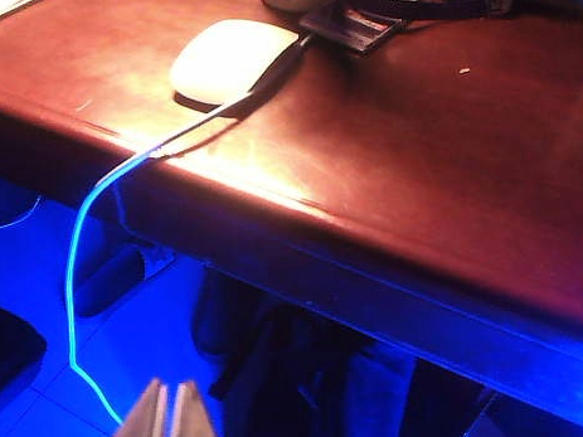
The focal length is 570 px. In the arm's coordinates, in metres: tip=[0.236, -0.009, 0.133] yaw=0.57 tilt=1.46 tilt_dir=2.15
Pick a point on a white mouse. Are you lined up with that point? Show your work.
White mouse: at (233, 61)
Spot straight below the gripper: below the image
Gap right in the image ≈ 0.008 m
Gap up in the image ≈ 0.291 m
Image right, in the arm's axes = (cos(yaw), sin(yaw)) = (cos(0.57), sin(0.57)) = (0.842, 0.540)
Image up, in the arm's axes = (-sin(yaw), cos(yaw)) = (-0.540, 0.842)
Move = gap right × image right + gap up × image up = 0.008 × (0.842, 0.540) + 0.291 × (-0.540, 0.842) = (-0.150, 0.249) m
New position = tip + move = (0.236, -0.009) + (-0.150, 0.249) = (0.086, 0.240) m
Distance to move = √((-0.150)² + 0.249²) = 0.291 m
Lined up (within 0.02 m)? 0.291 ≥ 0.02, so no
